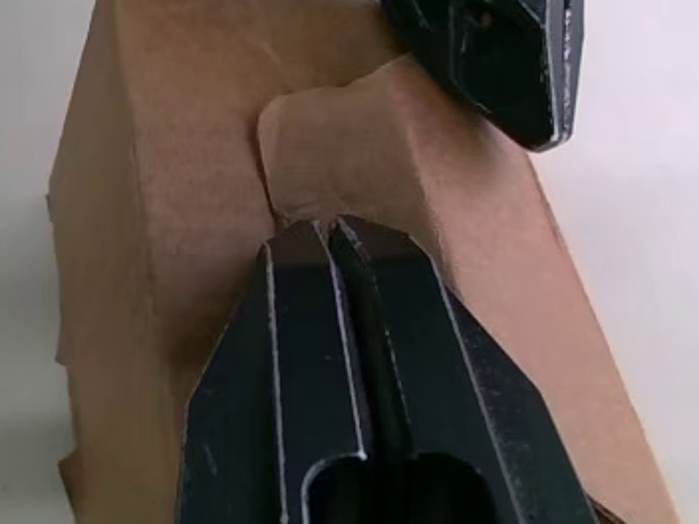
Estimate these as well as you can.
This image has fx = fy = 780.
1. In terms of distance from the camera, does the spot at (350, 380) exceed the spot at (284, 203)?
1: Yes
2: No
2
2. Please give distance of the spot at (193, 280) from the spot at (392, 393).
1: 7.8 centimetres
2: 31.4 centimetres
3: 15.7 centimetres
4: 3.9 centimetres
4
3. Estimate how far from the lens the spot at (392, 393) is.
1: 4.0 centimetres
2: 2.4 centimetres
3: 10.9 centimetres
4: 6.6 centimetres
4
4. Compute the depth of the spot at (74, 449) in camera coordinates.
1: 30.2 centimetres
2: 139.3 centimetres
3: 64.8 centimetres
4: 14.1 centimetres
4
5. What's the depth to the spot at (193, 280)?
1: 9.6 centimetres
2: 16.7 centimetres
1
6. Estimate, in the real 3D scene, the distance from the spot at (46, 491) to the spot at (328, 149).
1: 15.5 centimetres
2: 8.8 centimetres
2
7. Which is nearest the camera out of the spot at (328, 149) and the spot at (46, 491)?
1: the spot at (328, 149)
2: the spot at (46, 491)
1
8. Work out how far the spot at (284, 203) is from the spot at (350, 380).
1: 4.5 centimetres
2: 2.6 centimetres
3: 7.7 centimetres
1
